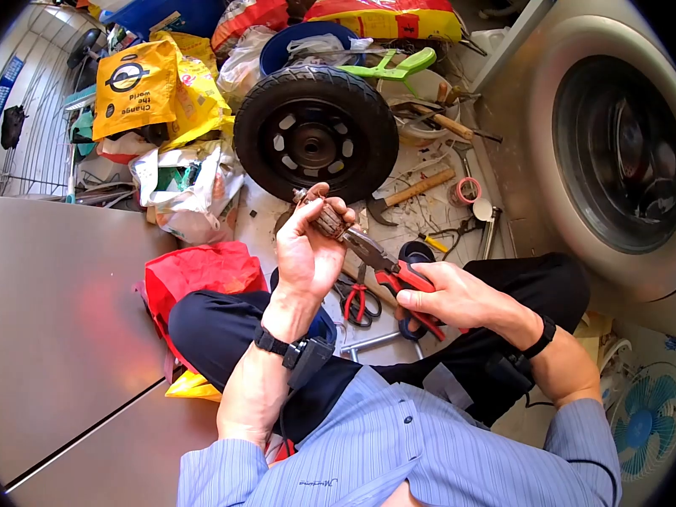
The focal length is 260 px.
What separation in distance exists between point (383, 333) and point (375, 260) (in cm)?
51.6

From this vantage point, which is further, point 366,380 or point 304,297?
point 366,380

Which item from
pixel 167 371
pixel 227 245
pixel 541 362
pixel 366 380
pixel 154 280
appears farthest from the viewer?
pixel 227 245

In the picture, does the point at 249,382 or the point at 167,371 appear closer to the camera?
the point at 249,382

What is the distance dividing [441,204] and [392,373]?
0.530m

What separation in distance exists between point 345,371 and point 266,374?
0.191 meters

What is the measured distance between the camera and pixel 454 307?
25.6 centimetres

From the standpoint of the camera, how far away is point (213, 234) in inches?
27.04

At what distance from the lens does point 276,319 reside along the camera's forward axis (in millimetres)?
309

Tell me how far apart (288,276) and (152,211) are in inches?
22.62

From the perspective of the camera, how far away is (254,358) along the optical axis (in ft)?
1.001

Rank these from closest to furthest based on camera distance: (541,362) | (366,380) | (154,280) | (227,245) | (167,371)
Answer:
(541,362), (366,380), (154,280), (167,371), (227,245)

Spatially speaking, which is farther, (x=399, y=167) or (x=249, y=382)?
(x=399, y=167)

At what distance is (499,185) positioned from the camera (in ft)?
2.034

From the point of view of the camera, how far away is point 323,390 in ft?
1.287

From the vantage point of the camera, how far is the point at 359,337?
76.8 centimetres

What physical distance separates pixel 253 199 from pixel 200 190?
21.7 cm

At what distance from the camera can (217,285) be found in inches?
22.55

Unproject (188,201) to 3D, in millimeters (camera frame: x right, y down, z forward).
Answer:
(-370, -133, 561)

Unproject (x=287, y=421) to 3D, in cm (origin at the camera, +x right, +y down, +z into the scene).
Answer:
(-8.1, 27.0, 35.1)

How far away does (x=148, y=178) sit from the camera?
1.805ft

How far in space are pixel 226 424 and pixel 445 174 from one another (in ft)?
2.689

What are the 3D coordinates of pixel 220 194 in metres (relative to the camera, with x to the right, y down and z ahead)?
(-0.308, -0.159, 0.628)
